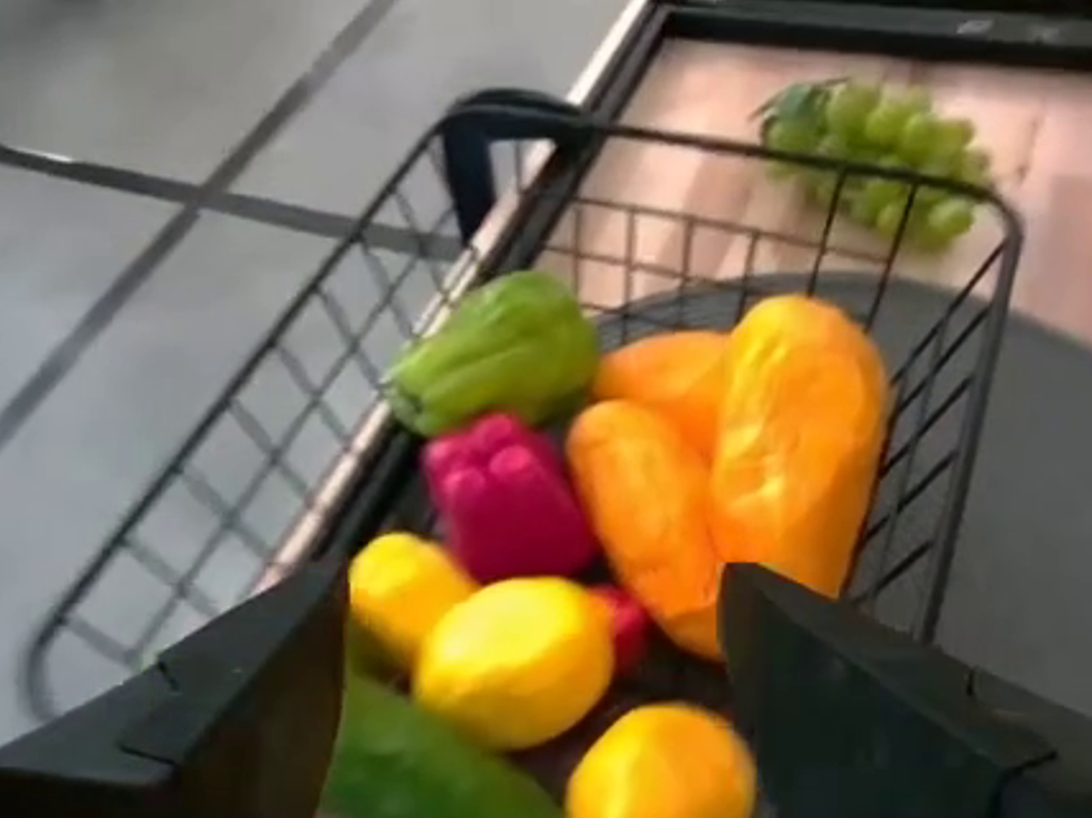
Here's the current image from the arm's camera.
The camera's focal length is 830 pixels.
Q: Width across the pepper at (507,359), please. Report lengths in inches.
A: Around 2.3 in across.
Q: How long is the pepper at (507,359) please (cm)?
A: It measures roughly 8.7 cm.
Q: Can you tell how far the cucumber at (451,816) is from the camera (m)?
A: I'd estimate 0.250 m.
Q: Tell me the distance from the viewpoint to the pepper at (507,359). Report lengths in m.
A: I'd say 0.338 m.
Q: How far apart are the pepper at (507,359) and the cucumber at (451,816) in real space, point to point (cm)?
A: Somewhere around 17.4 cm.
